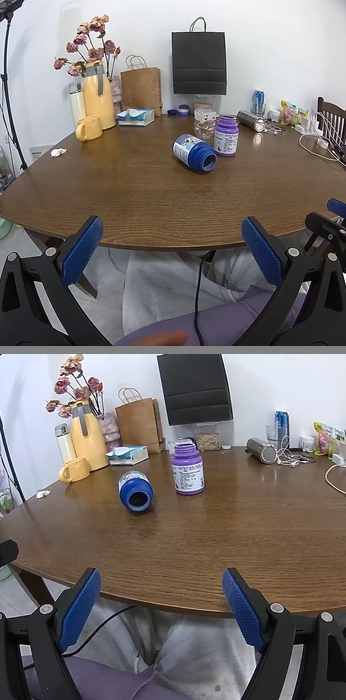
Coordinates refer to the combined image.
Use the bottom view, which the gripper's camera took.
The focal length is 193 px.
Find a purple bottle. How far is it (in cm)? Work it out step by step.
Location: (188, 470)
Edge pixels: (171, 469), (202, 465)
Apparent size = sqrt((202 - 171)**2 + (469 - 465)**2) = 31 px
Physical size ~ 6.4 cm
Depth = focal length * physical size / apparent size = 193 * 6.4 / 31 = 39.8 cm
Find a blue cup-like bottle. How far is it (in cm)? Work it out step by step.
Location: (136, 491)
Edge pixels: (118, 493), (153, 490)
Apparent size = sqrt((153 - 118)**2 + (493 - 490)**2) = 35 px
Physical size ~ 6.4 cm
Depth = focal length * physical size / apparent size = 193 * 6.4 / 35 = 35.3 cm
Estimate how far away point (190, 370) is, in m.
0.57
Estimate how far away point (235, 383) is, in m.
0.64
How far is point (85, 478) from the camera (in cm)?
68.0
